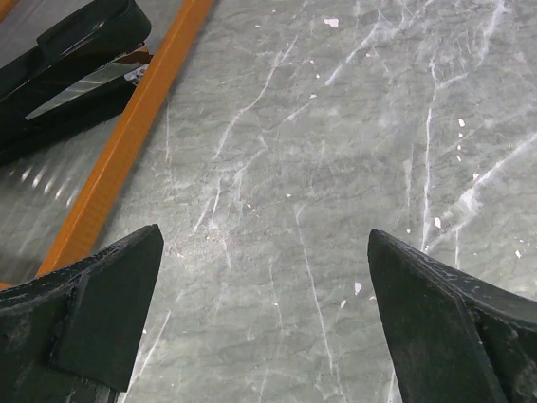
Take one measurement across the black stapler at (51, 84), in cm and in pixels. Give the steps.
Physical size ≈ 6.1 cm
Edge pixels: (29, 50), (82, 130)
Size in the image = √((82 - 29)² + (130 - 50)²) = 96 px
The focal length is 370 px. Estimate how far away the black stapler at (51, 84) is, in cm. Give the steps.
Distance = focal length · physical size / size in the image = 370 · 6.1 / 96 = 23.5 cm
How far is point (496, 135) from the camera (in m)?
0.261
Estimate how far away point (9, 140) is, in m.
0.247
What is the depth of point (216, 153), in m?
0.262
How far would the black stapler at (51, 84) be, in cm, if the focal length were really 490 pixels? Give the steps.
Distance = focal length · physical size / size in the image = 490 · 6.1 / 96 = 31.1 cm
